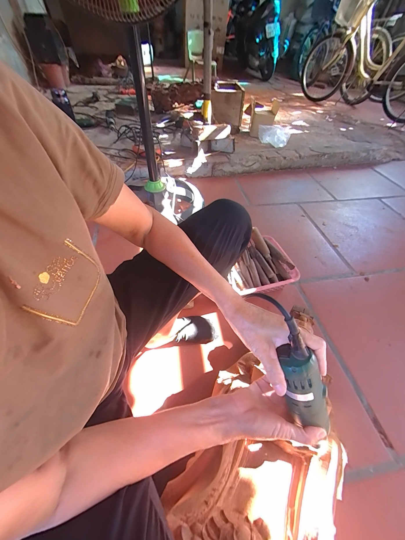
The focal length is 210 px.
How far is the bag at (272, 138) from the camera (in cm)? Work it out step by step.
Edges: (258, 136), (290, 136)
Actual size ≈ 23.2 cm
Apparent size = 290 − 258 = 32 px
Distance from the camera = focal length × actual size ÷ apparent size = 210 × 23.2 ÷ 32 = 152.2 cm
